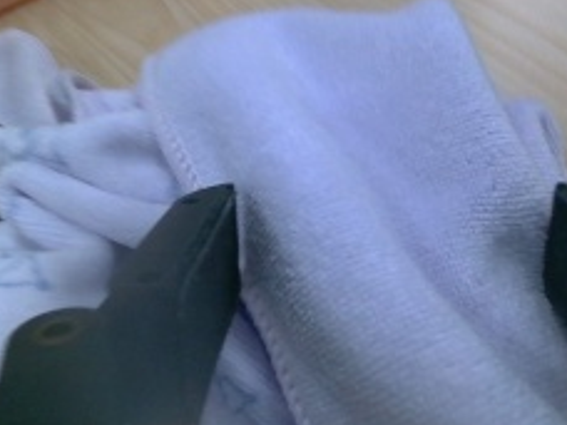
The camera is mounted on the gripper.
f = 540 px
Find the distance between the towel at (379, 140) and the point at (292, 274). In inches, please. Answer in JSON.
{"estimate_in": 2.1}
how far away is the point at (130, 324) from the camera in this shot
In inches, please. Answer in JSON.
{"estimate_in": 2.8}
What's the camera depth reading for the point at (55, 197), in inches? Answer in JSON.
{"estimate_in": 5.9}
